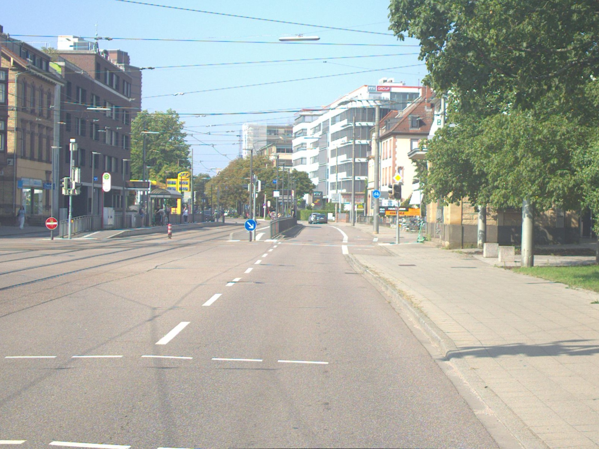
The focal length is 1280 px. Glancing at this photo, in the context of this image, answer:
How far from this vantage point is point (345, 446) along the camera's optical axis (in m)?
8.35

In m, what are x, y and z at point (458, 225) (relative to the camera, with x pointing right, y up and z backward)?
(7.00, -0.06, -56.32)

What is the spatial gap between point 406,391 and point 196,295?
37.8ft

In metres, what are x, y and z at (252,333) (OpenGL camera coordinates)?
(-0.58, -1.34, -15.92)

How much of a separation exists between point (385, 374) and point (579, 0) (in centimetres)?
1225

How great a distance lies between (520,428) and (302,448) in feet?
6.09

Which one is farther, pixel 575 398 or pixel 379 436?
pixel 575 398

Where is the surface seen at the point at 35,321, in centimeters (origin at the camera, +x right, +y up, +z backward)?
(-358, -130, -1748)

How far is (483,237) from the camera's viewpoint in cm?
5454

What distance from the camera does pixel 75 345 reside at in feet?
46.0

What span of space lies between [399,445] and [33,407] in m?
2.92

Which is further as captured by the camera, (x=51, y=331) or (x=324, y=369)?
(x=51, y=331)

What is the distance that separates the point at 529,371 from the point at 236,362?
2.89m

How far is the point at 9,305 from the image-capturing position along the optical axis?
2043 cm

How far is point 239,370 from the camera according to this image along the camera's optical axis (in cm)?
1208

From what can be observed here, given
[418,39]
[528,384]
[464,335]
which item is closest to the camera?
[528,384]

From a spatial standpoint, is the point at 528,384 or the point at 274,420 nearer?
the point at 274,420

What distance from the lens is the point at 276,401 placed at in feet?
33.7

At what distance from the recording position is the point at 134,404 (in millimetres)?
9827

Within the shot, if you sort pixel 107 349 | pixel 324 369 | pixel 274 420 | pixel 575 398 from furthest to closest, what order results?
pixel 107 349 → pixel 324 369 → pixel 575 398 → pixel 274 420

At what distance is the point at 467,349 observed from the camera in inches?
552

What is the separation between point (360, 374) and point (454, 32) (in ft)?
42.3

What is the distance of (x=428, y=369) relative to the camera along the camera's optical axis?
12.6 meters
